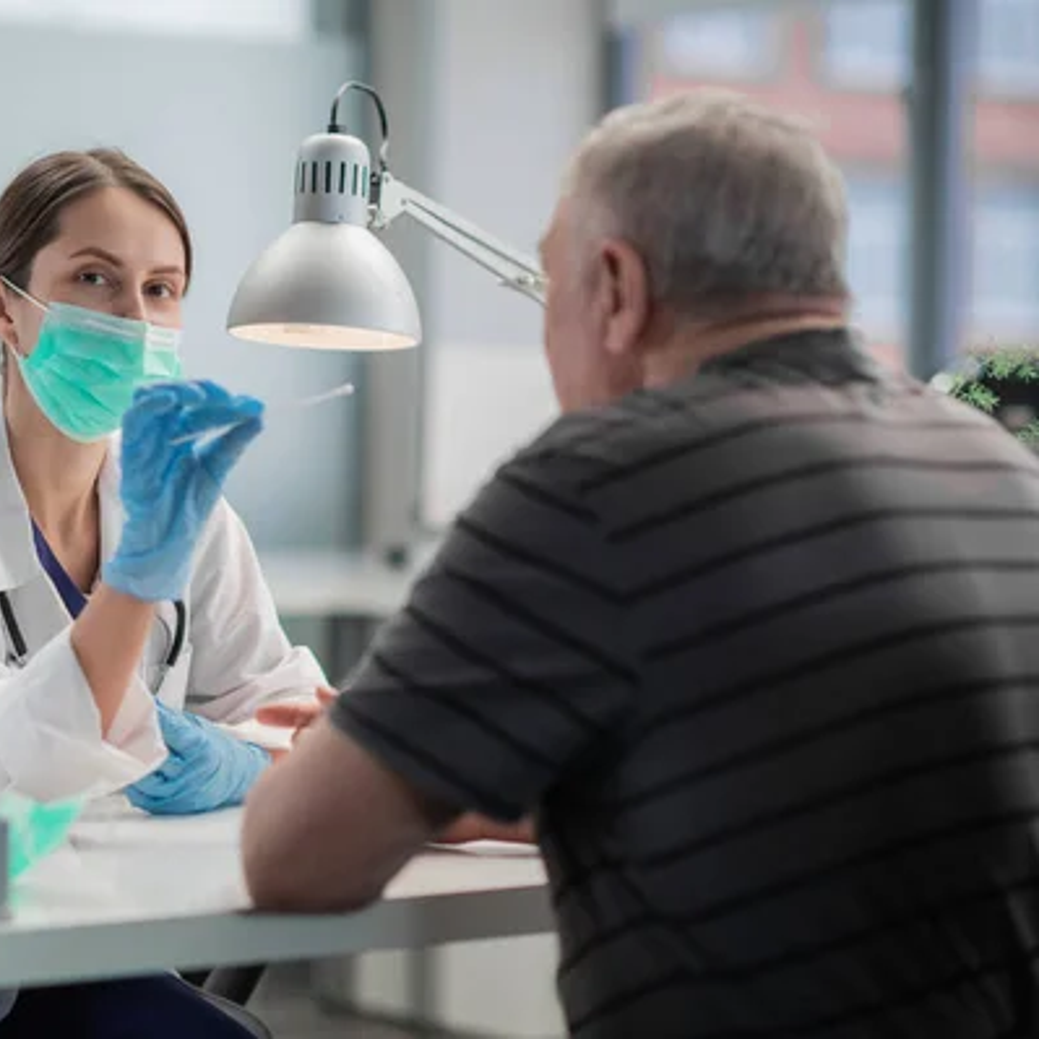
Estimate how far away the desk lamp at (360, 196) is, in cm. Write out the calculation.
Endpoints: (230, 301), (543, 301)
Physical span: about 26.9 cm
Span in pixels = 543 - 230 = 313 px
Focal length: about 3130 px
Depth = focal length * physical span / span in pixels = 3130 * 26.9 / 313 = 269.0 cm
